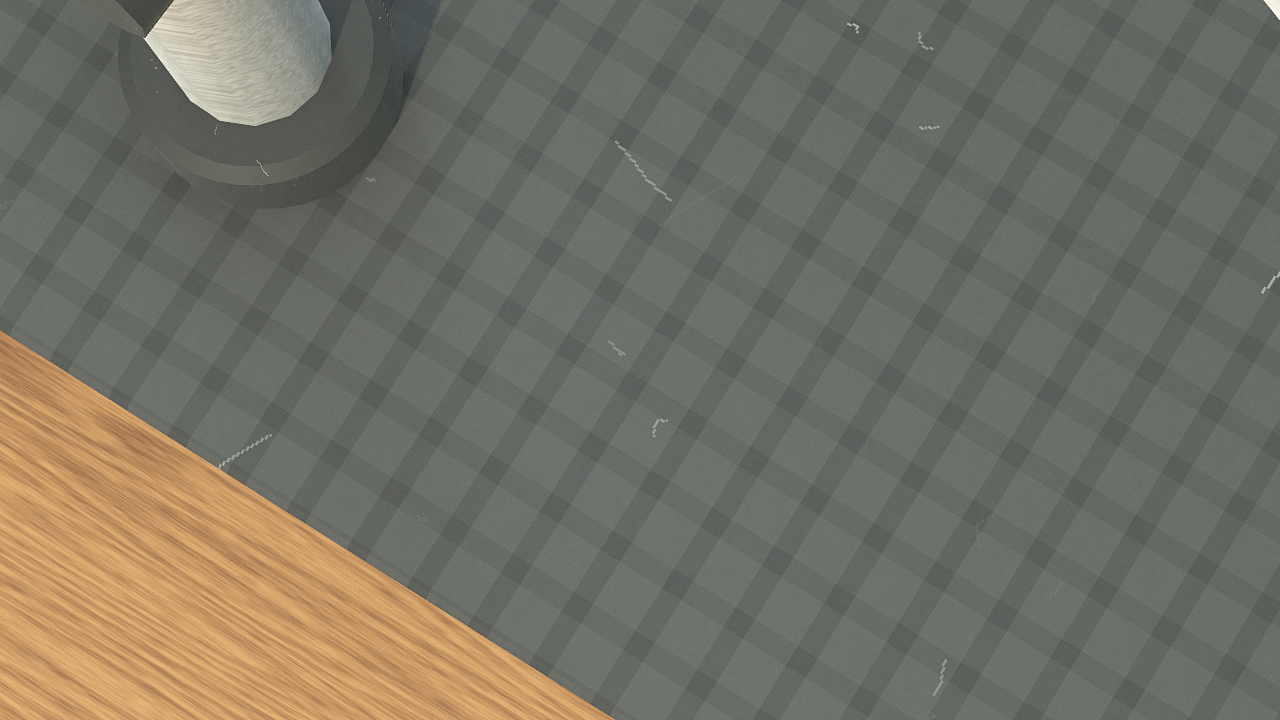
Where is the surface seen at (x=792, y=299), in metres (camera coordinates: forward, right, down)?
(0.680, 0.040, -0.016)

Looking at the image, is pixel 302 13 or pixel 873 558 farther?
pixel 873 558

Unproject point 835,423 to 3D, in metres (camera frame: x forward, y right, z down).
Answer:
(0.675, 0.050, 0.016)

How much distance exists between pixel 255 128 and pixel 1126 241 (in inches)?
8.90

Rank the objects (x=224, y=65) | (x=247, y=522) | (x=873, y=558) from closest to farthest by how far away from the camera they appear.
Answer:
(x=224, y=65), (x=873, y=558), (x=247, y=522)

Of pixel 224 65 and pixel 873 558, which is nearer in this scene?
pixel 224 65

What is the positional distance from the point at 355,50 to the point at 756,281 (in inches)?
4.70

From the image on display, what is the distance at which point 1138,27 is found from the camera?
690mm

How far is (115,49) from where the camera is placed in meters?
0.695

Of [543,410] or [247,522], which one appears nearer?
[543,410]

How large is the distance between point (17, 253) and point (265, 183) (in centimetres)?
7.8

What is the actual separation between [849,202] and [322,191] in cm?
13.7

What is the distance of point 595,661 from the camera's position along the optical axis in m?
0.667

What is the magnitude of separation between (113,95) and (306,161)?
0.071 m

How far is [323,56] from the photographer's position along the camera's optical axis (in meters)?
0.648

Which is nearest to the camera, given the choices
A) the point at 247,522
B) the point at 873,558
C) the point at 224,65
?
the point at 224,65

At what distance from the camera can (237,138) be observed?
0.655 metres

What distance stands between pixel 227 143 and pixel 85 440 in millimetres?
679

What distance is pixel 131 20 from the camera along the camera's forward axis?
1.660ft

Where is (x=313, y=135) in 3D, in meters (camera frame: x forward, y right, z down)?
(0.654, -0.082, -0.056)

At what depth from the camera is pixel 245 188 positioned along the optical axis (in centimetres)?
66.0

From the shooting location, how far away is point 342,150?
25.88 inches

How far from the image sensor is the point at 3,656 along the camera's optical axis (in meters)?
1.288
